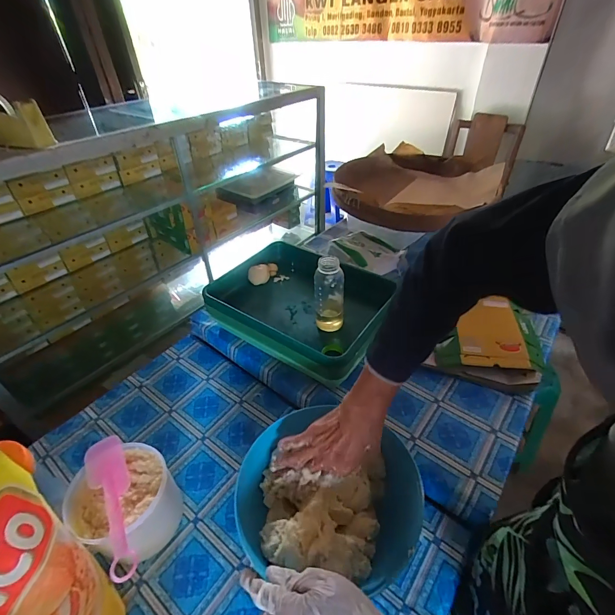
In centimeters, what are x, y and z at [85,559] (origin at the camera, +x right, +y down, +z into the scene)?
(-25.5, 29.0, 39.7)

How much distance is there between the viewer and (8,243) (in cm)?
104.2

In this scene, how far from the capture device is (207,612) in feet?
1.461

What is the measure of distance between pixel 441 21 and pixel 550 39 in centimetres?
50.8

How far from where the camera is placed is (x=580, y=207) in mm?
230

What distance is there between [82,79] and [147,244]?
1152mm

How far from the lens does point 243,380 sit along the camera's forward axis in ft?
2.366

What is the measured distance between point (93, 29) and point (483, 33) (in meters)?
1.714

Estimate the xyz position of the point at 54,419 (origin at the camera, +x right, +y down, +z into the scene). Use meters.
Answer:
(-0.893, 0.395, 1.221)

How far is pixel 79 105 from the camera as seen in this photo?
1.842 metres

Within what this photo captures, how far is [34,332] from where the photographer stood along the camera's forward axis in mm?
1179

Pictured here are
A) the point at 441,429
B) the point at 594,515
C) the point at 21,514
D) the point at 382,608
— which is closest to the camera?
the point at 594,515

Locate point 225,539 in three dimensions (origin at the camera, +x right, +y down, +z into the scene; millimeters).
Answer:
(-120, 340, 506)

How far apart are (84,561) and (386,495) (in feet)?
1.274

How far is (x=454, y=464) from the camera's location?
54.2 cm

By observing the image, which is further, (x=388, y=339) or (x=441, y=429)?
(x=441, y=429)

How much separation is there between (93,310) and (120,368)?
10.04 inches

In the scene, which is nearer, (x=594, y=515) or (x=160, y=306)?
(x=594, y=515)

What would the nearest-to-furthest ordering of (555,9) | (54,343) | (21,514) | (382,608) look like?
(21,514) < (382,608) < (54,343) < (555,9)

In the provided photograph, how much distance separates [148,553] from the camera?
19.32 inches

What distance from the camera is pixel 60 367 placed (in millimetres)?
1251

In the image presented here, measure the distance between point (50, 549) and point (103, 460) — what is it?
147mm

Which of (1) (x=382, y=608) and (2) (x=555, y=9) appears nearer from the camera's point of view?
(1) (x=382, y=608)
